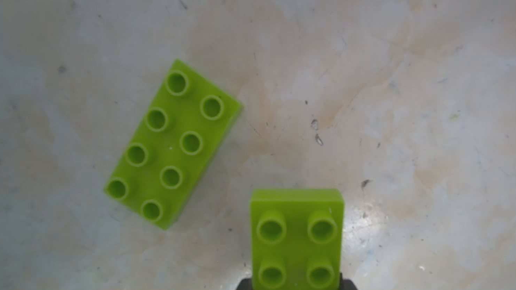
(1) From the camera, how far is the long lime green brick at (192, 113)? I need it in mm.
Solution: 94
(2) Measure longest side of the long lime green brick at (192, 113). I need it in mm.
Solution: 60
(3) Find the true width of the long lime green brick at (192, 113). I need it in mm.
Solution: 31
